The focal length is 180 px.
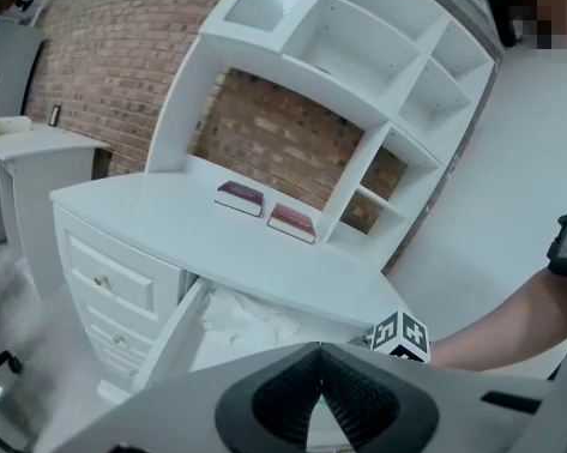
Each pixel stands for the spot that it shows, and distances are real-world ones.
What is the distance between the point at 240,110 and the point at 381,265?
0.952 meters

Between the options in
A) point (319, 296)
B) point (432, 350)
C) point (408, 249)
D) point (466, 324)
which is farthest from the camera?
point (408, 249)

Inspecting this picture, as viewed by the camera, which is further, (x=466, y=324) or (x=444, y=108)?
(x=444, y=108)

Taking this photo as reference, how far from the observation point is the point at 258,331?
1.119 ft

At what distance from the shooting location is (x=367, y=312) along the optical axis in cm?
35.3

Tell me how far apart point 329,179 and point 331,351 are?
2.871 ft

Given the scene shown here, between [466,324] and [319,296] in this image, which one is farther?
[466,324]

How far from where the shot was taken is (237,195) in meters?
0.623

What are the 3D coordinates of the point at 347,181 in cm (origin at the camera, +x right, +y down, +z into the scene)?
(24.1, -18.1, 67.3)

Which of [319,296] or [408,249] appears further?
[408,249]

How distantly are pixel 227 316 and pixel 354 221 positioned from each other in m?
0.806

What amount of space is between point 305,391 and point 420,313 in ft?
3.042

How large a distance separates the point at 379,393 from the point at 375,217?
3.267ft

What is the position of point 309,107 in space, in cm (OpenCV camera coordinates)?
(10.2, -56.3, 78.6)

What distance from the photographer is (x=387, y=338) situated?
0.187m

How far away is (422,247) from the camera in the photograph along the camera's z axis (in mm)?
821

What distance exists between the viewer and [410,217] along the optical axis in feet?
1.998

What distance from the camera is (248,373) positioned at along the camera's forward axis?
6.4 cm

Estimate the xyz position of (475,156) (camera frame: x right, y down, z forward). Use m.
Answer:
(1.025, -0.449, 0.651)

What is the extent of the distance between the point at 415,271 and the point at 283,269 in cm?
83.7

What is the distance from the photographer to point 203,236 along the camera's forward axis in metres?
0.393

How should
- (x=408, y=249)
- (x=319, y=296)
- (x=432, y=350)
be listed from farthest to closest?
(x=408, y=249) > (x=319, y=296) > (x=432, y=350)

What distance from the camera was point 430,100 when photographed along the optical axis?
60.4 centimetres
